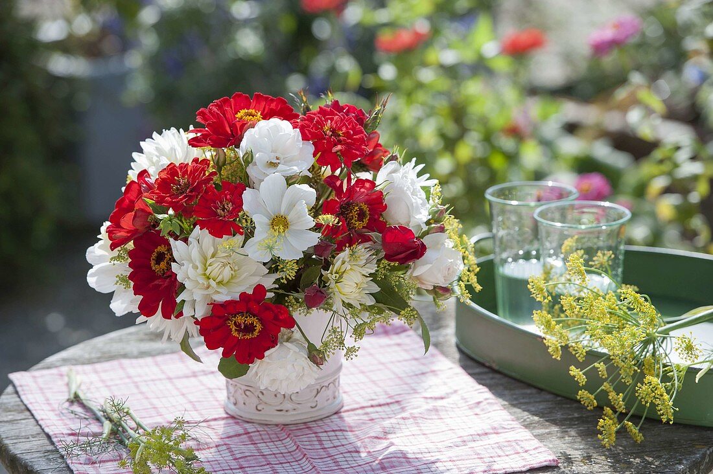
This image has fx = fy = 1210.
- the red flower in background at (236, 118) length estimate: 0.080 meters
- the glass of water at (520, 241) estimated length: 0.127 meters
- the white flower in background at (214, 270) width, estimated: 0.076 meters
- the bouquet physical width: 0.281 meters
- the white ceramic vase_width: 0.098 meters
